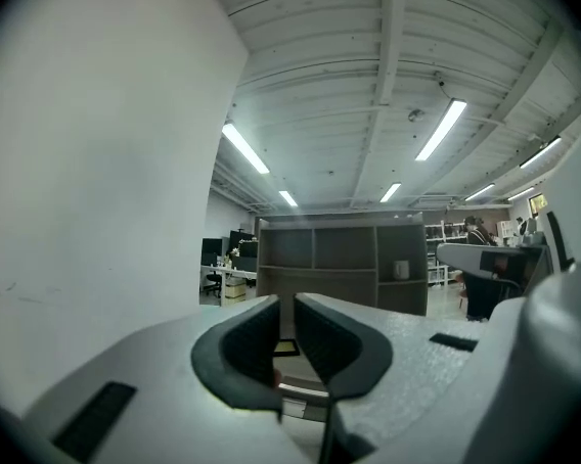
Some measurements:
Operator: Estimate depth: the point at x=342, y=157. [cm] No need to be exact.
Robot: 270
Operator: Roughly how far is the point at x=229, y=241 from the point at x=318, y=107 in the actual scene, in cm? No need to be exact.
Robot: 385
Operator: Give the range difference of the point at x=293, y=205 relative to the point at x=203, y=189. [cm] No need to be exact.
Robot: 399
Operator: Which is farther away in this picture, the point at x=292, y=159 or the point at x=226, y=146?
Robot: point at x=292, y=159
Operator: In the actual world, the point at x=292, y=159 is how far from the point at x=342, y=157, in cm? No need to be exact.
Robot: 98
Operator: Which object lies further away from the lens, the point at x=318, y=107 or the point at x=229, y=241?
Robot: point at x=229, y=241
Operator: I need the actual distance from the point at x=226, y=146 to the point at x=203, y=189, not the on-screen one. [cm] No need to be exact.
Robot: 224
